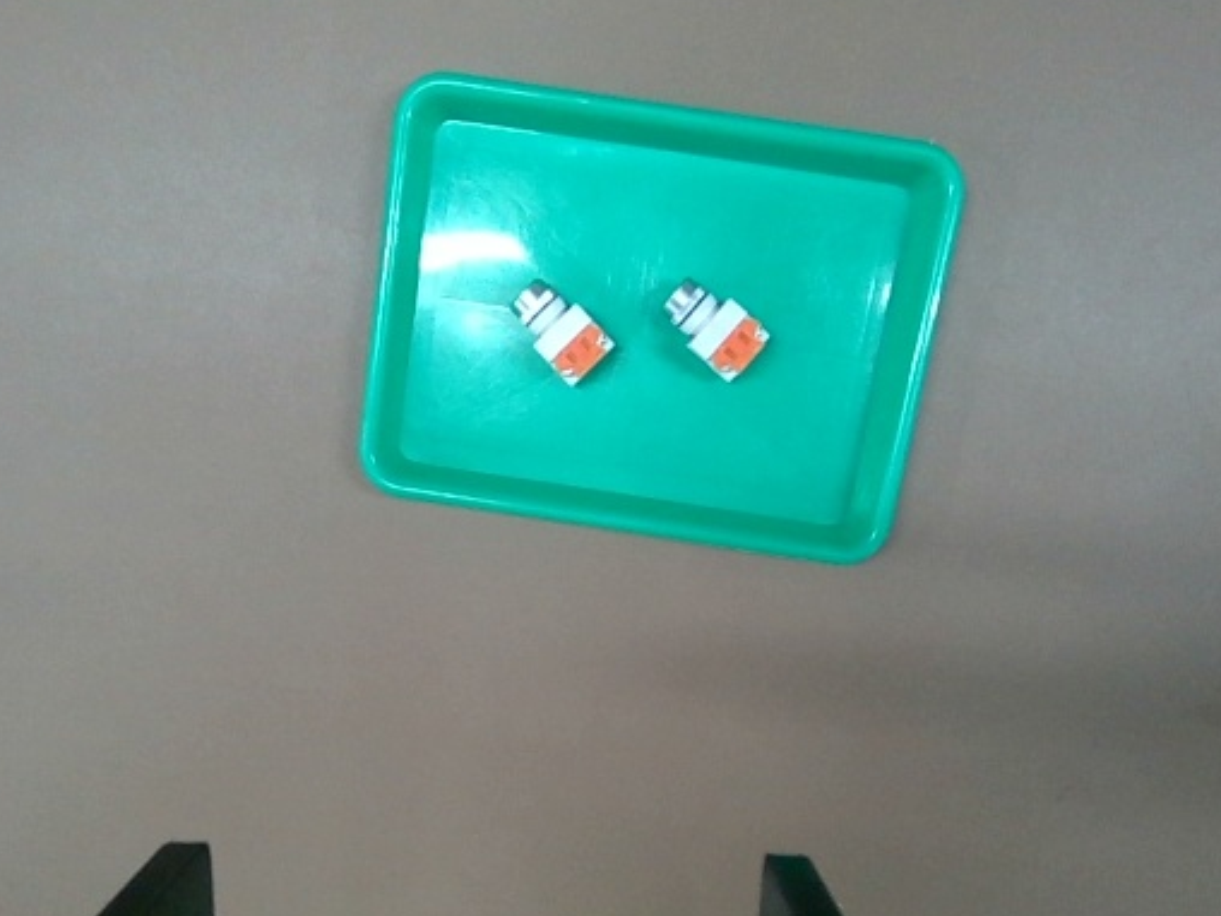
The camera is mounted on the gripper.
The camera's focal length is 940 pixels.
Query: Could you tell me the width of the green tray (centimeters)?
Result: About 33.4 centimetres across.
Query: Estimate depth: the green tray. (in centimeters)
Result: Somewhere near 57.1 centimetres.
